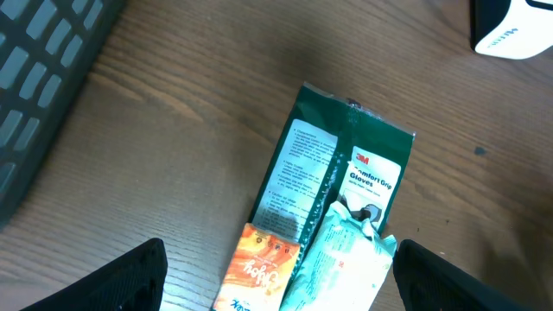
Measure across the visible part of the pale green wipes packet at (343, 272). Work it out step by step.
True span ~ 7.2 cm
Endpoints: (306, 254), (378, 290)
Apparent span = sqrt((378 - 306)**2 + (290 - 254)**2) = 80 px
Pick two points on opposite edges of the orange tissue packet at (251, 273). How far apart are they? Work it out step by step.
True span ~ 5.0 cm
Endpoints: (229, 265), (285, 287)
Apparent span = sqrt((285 - 229)**2 + (287 - 265)**2) = 60 px
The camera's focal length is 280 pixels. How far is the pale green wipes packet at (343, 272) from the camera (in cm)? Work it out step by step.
Distance from the camera = focal length * true span / apparent span = 280 * 7.2 / 80 = 25.2 cm
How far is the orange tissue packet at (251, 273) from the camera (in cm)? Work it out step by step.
Distance from the camera = focal length * true span / apparent span = 280 * 5.0 / 60 = 23.3 cm
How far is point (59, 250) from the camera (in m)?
0.245
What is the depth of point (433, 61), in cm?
34.0
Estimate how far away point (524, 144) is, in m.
0.346
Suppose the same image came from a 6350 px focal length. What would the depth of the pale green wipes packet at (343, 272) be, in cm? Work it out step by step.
Distance from the camera = focal length * true span / apparent span = 6350 * 7.2 / 80 = 571.5 cm
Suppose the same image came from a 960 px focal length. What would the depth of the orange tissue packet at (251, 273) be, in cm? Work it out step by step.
Distance from the camera = focal length * true span / apparent span = 960 * 5.0 / 60 = 80.0 cm
